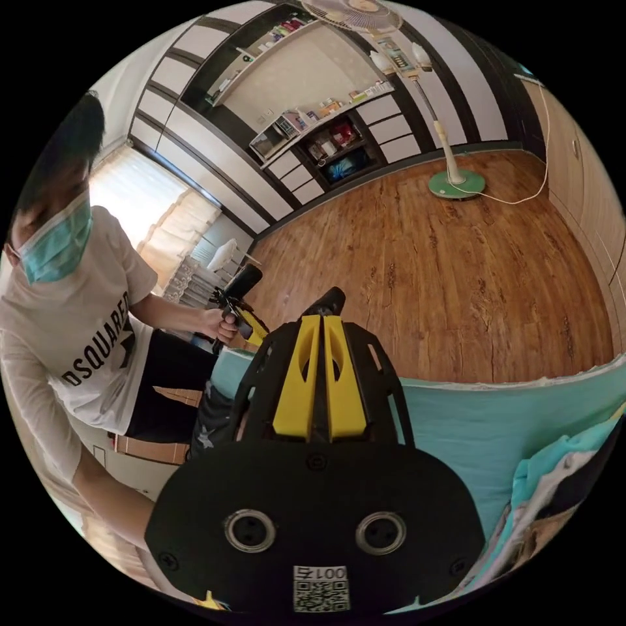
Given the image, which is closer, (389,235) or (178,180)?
(389,235)

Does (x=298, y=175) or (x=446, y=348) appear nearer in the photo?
(x=446, y=348)

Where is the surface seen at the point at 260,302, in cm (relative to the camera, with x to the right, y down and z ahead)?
(-60.2, -20.6, 194.8)

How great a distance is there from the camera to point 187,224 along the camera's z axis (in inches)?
81.77

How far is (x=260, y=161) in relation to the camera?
1760mm

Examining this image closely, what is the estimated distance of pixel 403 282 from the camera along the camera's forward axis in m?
0.96

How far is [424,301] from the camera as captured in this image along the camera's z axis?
0.83 metres

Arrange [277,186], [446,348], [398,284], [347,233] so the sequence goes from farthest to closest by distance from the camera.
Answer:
[277,186] → [347,233] → [398,284] → [446,348]

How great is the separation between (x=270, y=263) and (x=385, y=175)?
5.850 feet

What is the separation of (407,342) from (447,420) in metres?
0.68

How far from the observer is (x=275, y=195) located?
2.20 metres

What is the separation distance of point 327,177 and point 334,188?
6.72 inches

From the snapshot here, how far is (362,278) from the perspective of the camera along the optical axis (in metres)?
1.18

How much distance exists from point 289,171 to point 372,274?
1815 millimetres

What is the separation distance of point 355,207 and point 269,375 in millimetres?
2039

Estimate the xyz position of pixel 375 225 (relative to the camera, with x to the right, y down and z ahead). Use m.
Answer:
(0.497, -0.777, 1.335)

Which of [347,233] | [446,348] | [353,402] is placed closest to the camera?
[353,402]

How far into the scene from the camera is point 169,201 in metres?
1.83

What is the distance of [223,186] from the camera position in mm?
2100

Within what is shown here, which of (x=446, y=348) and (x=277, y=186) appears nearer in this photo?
(x=446, y=348)

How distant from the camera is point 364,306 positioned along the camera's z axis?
1.06m

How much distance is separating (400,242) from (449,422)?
120.5cm

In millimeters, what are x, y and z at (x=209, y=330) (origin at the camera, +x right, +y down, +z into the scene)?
(-249, 22, 390)
